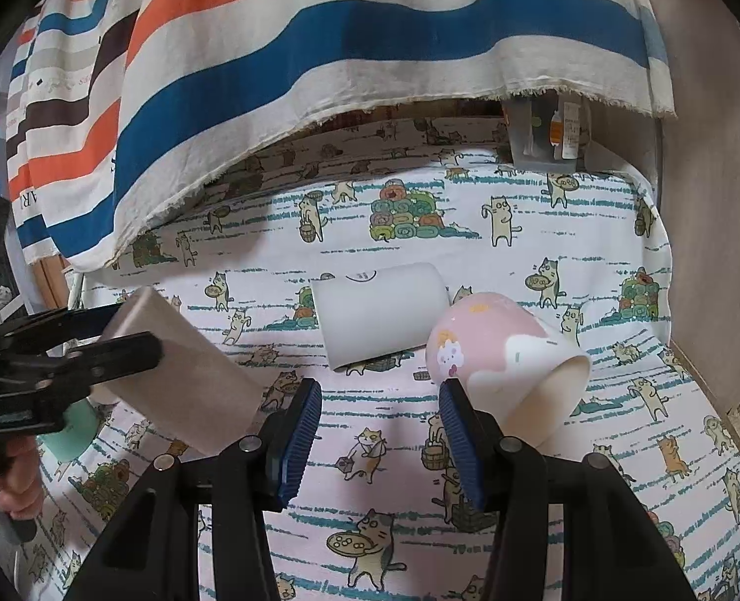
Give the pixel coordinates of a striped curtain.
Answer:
(331, 71)

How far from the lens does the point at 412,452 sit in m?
0.180

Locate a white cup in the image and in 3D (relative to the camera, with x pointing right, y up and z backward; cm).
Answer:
[381,314], at (0.9, -1.1, -23.8)

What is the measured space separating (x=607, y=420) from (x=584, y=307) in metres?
0.140

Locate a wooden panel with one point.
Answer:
[718, 220]

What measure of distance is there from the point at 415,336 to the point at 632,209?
0.286m

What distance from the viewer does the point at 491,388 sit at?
143 millimetres

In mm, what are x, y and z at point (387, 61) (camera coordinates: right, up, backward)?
(13, 207, -204)

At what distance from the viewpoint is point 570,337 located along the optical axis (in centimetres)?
26.9

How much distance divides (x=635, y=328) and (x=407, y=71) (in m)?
0.365

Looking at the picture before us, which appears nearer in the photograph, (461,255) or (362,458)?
(362,458)

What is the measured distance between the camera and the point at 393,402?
22.4cm

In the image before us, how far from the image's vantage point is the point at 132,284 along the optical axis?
1.291 ft

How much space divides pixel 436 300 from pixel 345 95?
0.182m

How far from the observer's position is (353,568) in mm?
113

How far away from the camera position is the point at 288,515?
0.481ft

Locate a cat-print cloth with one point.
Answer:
[555,508]

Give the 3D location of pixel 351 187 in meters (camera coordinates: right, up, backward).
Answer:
(-0.019, 0.113, -0.291)

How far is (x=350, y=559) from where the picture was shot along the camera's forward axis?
119 millimetres

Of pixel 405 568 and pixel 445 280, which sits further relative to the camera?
pixel 445 280

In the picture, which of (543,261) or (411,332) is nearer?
(411,332)
